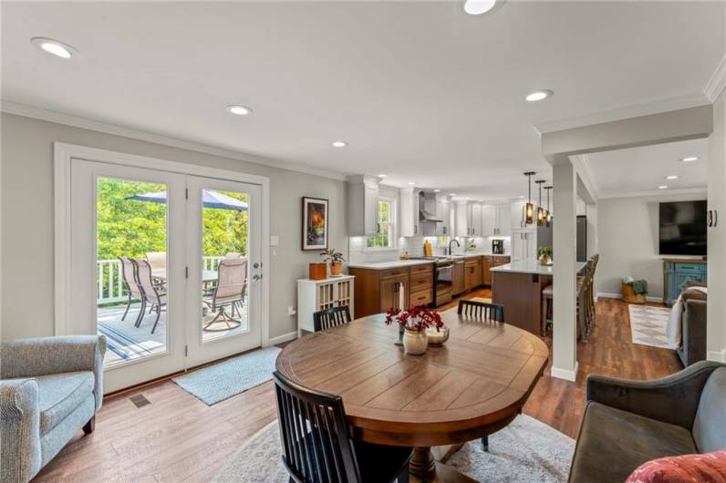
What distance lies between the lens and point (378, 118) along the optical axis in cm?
269

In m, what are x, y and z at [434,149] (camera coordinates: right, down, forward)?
(0.78, -1.00, 3.65)

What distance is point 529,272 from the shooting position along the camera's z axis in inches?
175

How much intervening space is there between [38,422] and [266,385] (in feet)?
5.27

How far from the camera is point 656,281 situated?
7.01 m

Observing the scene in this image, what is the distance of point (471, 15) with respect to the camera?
1412mm

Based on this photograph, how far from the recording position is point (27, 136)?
8.06 feet

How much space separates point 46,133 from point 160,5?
1987 millimetres

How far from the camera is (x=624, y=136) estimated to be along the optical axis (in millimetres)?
2531

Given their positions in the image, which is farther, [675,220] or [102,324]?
[675,220]

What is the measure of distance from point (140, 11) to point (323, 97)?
3.60 ft

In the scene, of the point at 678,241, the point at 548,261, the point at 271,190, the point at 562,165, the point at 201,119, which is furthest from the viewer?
the point at 678,241

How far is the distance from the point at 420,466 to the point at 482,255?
7605 mm

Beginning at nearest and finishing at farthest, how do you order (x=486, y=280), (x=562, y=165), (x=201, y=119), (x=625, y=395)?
(x=625, y=395) < (x=201, y=119) < (x=562, y=165) < (x=486, y=280)

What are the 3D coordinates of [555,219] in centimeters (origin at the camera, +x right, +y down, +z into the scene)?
(185, -21, 320)

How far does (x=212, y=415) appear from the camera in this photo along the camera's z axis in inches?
102

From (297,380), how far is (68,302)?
2347mm

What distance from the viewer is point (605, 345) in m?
4.22

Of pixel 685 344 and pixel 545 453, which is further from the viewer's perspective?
pixel 685 344

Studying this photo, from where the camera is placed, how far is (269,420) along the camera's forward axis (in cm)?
251

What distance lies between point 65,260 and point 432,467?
3.04 meters

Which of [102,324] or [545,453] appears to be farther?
[102,324]

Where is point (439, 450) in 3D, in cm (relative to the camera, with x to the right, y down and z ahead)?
(47, 130, 208)
